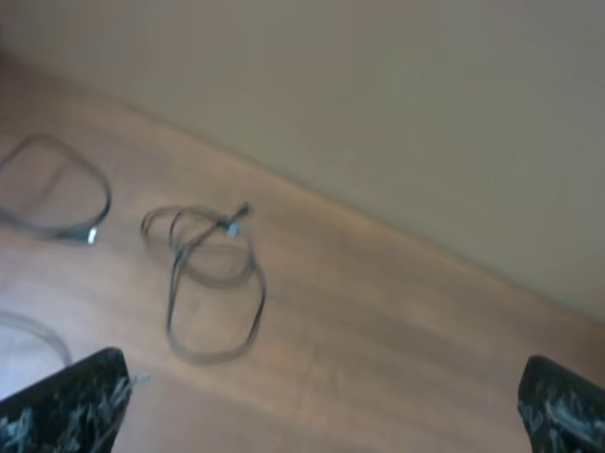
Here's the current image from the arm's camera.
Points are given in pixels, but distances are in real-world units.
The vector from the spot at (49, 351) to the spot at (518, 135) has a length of 64.6 cm.
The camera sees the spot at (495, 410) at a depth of 58.0 cm.
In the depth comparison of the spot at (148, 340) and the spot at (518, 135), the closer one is the spot at (148, 340).
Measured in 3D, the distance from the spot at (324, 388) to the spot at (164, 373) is 19.5 cm.
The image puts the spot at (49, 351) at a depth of 45.0 cm.
